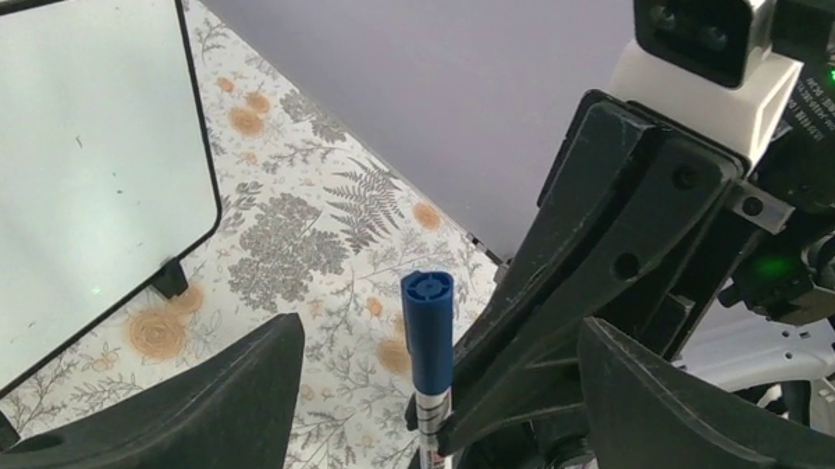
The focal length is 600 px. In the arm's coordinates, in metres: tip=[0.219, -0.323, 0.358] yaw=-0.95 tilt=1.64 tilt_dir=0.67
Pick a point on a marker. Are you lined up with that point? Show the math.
Marker: at (425, 287)
Where the gripper would land if lowered straight down: (440, 328)
Gap right in the image ≈ -0.010 m
Gap up in the image ≈ 0.002 m
Image right, in the arm's axes = (cos(yaw), sin(yaw)) = (cos(-0.95), sin(-0.95)) = (0.582, -0.813)
Image up, in the arm's axes = (-sin(yaw), cos(yaw)) = (0.813, 0.582)
Move = gap right * image right + gap up * image up = -0.010 * (0.582, -0.813) + 0.002 * (0.813, 0.582) = (-0.004, 0.009) m
Goal = tip + move = (0.219, -0.323) + (-0.004, 0.009) = (0.215, -0.314) m
Length of the move = sqrt((-0.004)^2 + 0.009^2) = 0.010 m
Lined up (within 0.02 m)? 0.010 < 0.02, so yes
